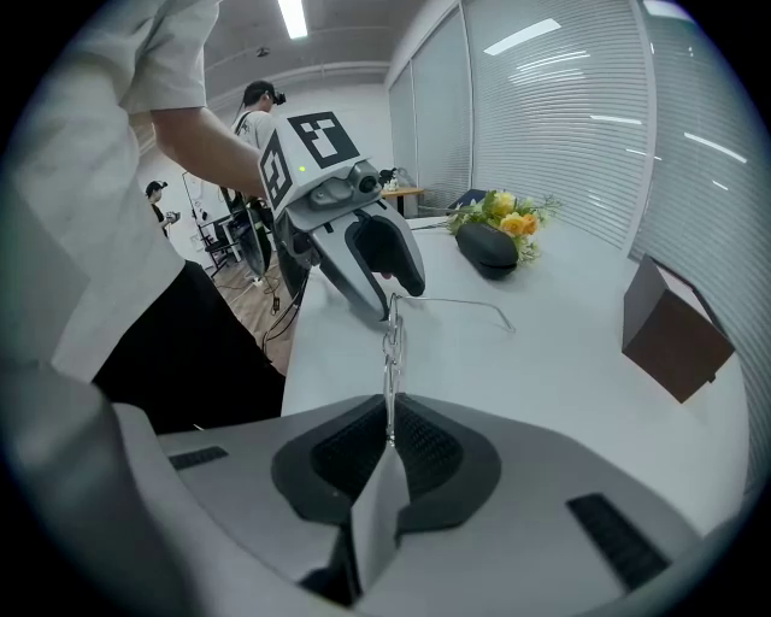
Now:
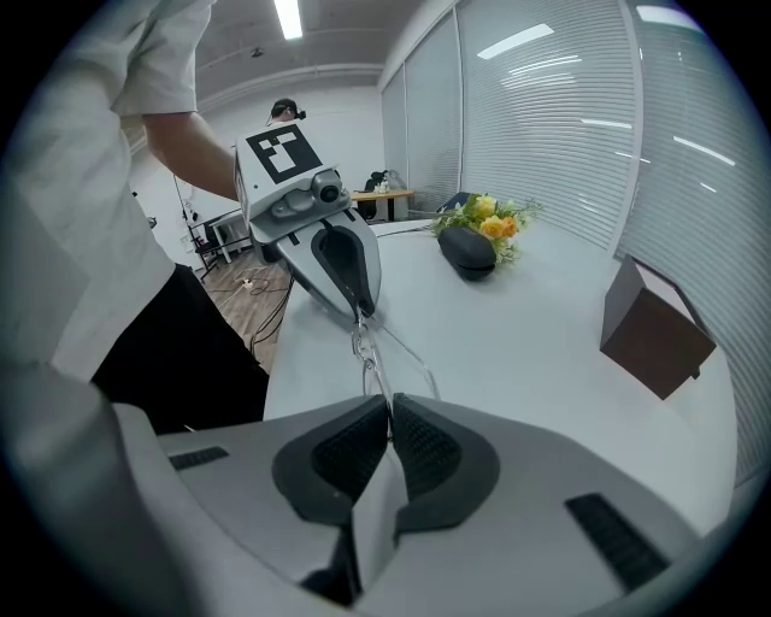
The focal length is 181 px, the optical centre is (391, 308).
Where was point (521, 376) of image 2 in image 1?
[549, 379]
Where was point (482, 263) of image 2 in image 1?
[505, 261]
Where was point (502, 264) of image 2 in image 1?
[523, 262]
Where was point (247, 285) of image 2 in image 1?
[257, 283]
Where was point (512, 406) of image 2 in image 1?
[542, 410]
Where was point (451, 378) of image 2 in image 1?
[480, 382]
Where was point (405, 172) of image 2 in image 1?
[414, 170]
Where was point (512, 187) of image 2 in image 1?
[524, 184]
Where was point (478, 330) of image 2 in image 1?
[504, 331]
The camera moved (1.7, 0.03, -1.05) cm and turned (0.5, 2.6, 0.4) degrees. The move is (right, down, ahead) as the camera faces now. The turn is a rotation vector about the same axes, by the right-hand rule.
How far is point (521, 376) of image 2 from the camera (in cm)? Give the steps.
Match in image 1: (549, 379)
Lens distortion: too large to triangulate
Depth ≈ 15.0 cm
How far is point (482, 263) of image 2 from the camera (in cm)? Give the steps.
Match in image 1: (505, 261)
Lens distortion: too large to triangulate
Depth ≈ 25.3 cm
